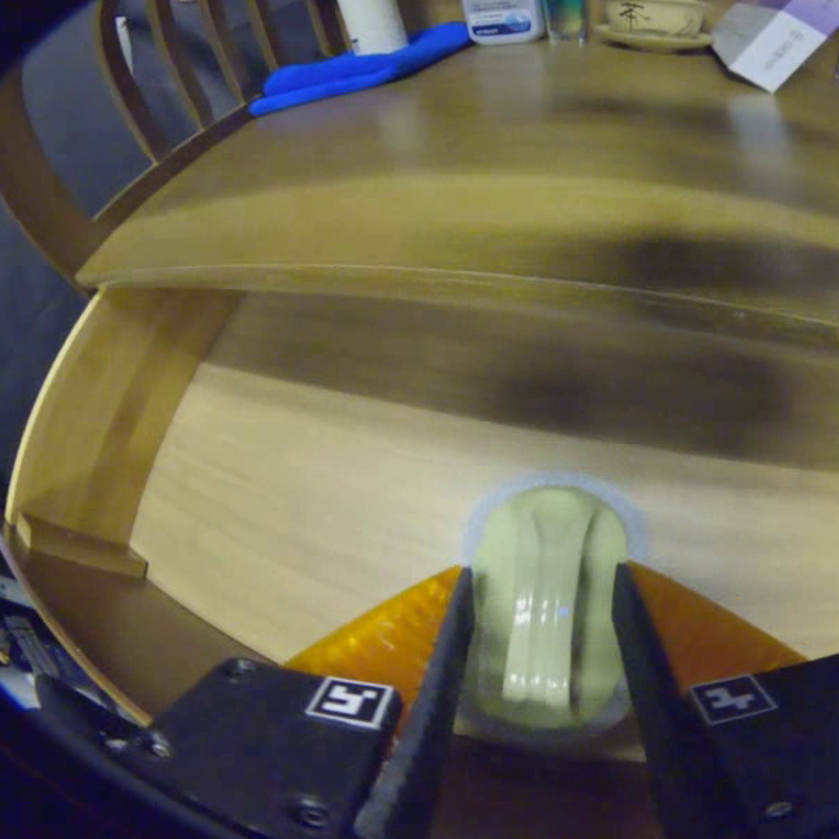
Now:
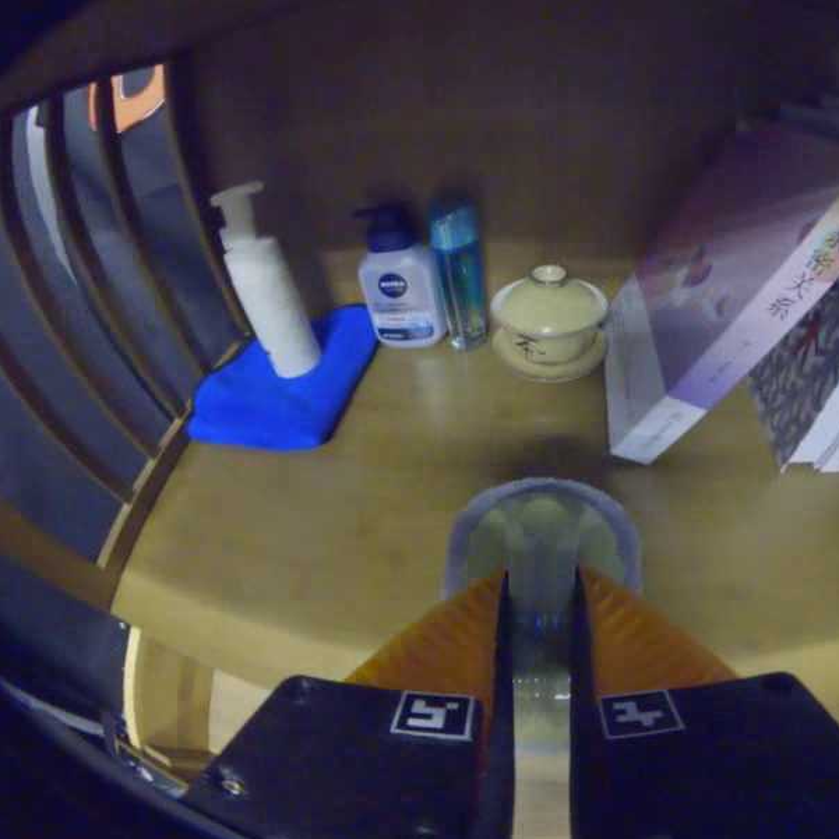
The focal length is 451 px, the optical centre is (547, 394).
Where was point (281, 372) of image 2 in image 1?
[363, 52]
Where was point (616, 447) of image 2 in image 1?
[732, 65]
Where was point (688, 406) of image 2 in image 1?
[806, 27]
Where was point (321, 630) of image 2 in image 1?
[323, 188]
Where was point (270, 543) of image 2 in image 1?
[301, 146]
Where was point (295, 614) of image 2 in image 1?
[295, 186]
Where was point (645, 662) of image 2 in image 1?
on the gripper
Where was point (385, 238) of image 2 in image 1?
out of view
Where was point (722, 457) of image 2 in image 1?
out of view
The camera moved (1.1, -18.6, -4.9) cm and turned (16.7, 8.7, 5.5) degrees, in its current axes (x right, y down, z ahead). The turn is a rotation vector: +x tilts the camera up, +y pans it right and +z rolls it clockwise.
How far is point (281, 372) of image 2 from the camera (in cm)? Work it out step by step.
In image 1: (363, 52)
Lens distortion: too large to triangulate
Depth: about 31.5 cm
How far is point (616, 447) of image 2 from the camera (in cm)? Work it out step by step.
In image 1: (732, 65)
Lens distortion: too large to triangulate
Depth: about 27.0 cm
